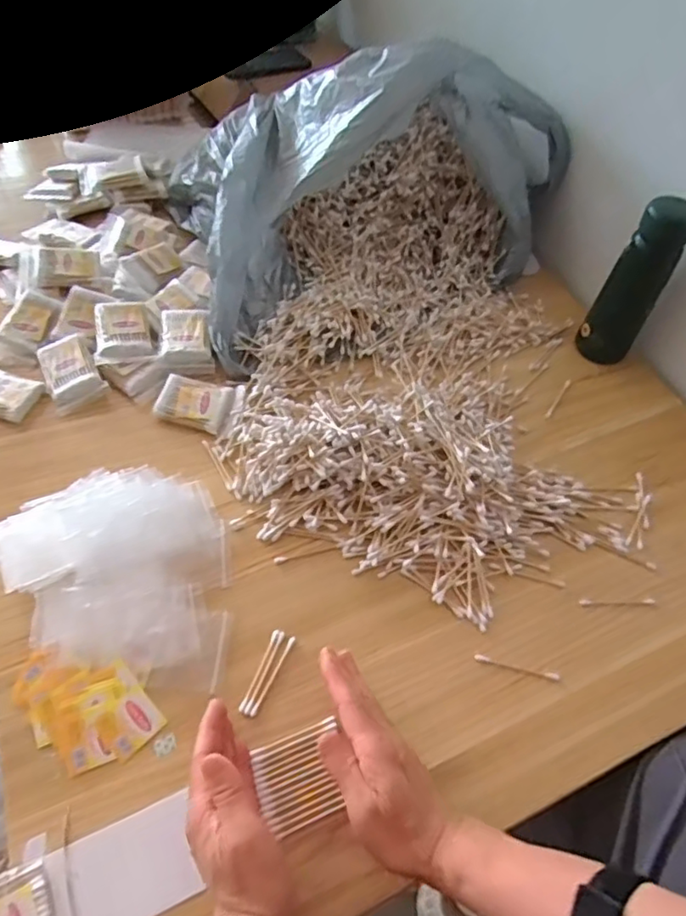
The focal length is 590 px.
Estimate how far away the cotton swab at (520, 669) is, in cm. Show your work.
Opposite edges: (474, 658), (560, 679)
Actual size ≈ 7.5 cm
Apparent size = √((560 - 474)² + (679 - 658)²) = 89 px
Distance = focal length · actual size / apparent size = 590 · 7.5 / 89 = 49.7 cm
